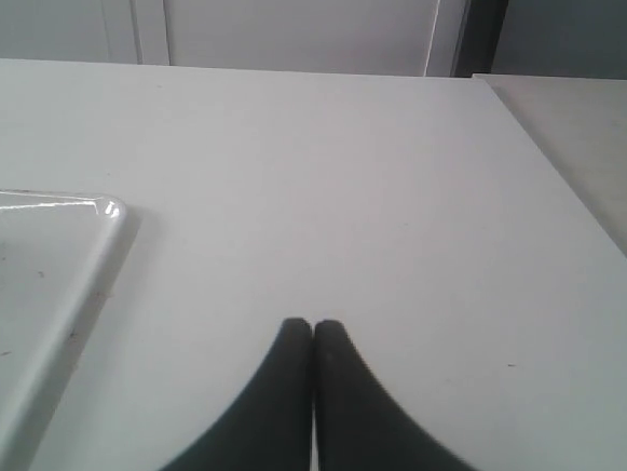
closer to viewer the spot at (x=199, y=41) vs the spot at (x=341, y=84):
the spot at (x=341, y=84)
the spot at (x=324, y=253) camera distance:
42.7 cm
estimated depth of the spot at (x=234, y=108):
63.6 cm
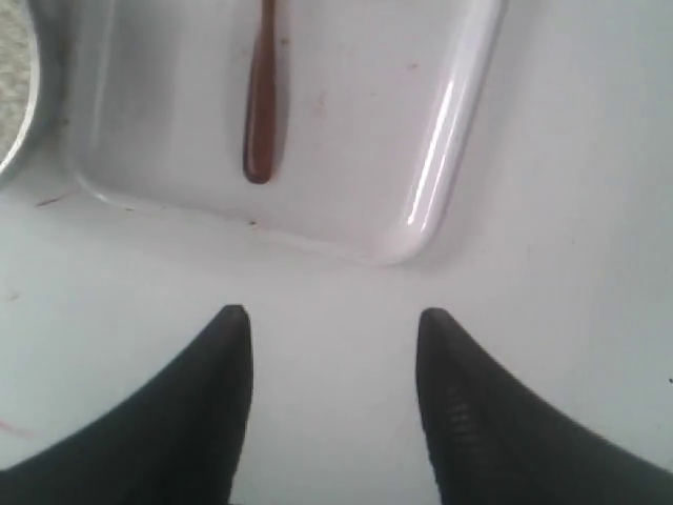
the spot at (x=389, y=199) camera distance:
29.2 cm
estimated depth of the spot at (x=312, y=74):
28.1 cm
